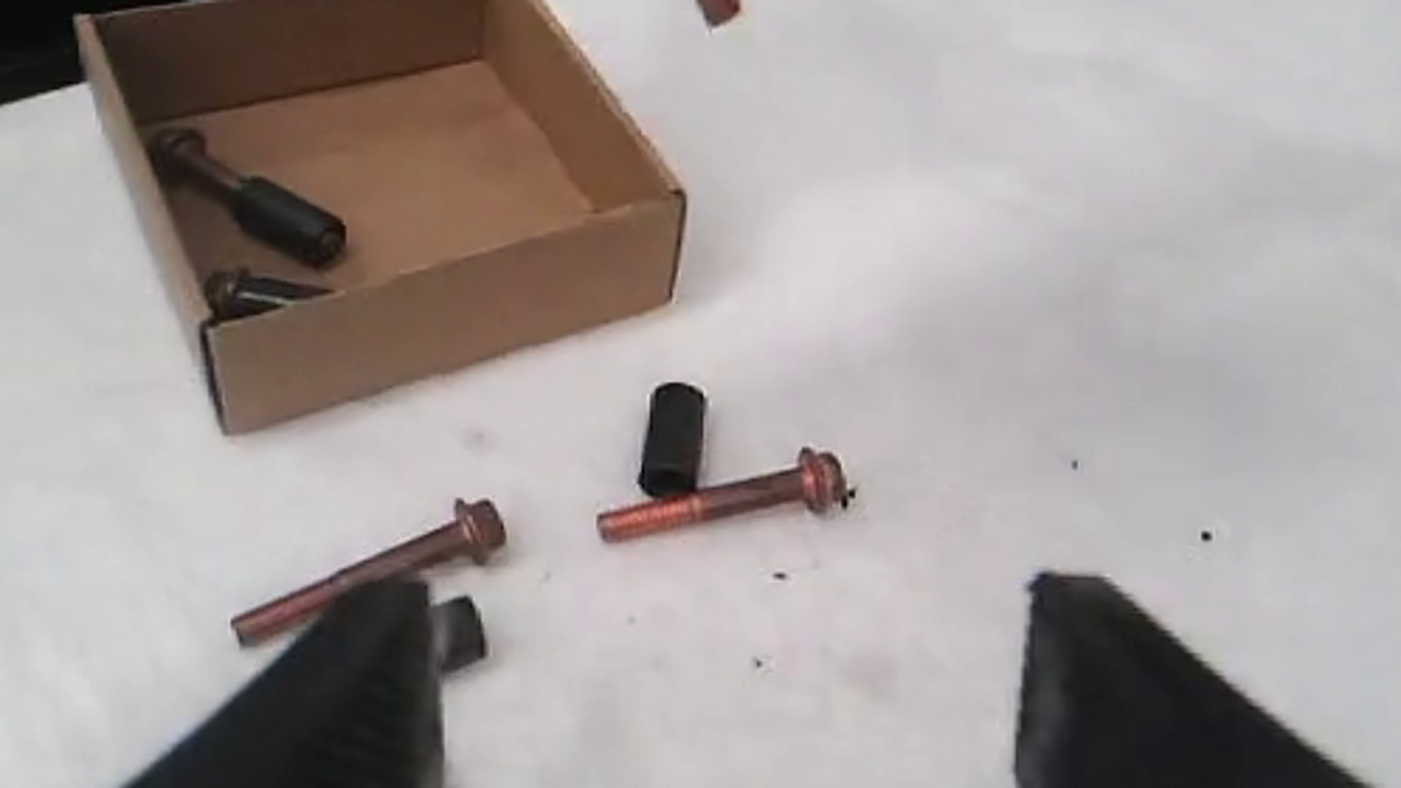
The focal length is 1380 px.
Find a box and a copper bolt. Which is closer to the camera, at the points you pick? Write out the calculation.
Box: pixel (420, 99), depth ≈ 51.5 cm
Copper bolt: pixel (471, 536), depth ≈ 37.7 cm
Compare the depths: 37.7 < 51.5
Answer: copper bolt
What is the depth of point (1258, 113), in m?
0.583
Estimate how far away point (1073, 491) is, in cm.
42.9
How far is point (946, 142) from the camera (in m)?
0.543
